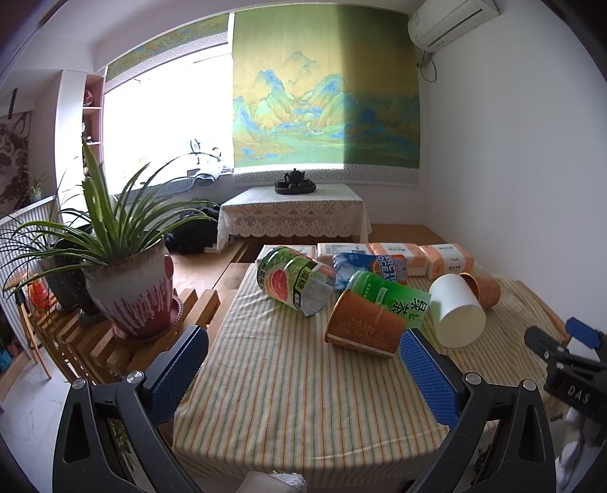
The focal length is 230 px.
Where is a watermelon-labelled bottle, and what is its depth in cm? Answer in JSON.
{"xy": [294, 278], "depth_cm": 32.3}
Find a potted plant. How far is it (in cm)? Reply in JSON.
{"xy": [129, 288], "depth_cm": 24.8}
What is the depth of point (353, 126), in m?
1.51
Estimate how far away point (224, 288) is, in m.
0.99
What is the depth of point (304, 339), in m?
0.30
